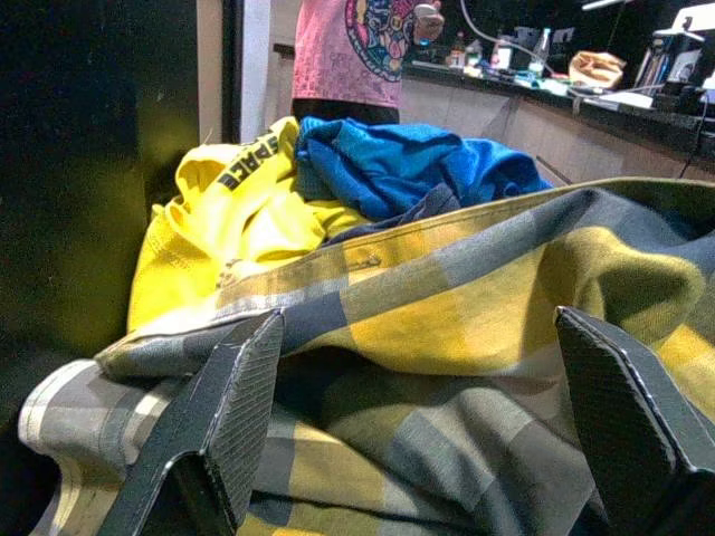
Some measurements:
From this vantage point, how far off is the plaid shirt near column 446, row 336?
roughly 5.9 inches

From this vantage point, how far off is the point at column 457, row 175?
roughly 14.5 inches

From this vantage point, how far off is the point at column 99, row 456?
roughly 7.6 inches

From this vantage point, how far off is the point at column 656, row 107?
roughly 37.2 inches

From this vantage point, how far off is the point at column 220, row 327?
roughly 7.7 inches

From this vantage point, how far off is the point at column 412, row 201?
roughly 14.0 inches

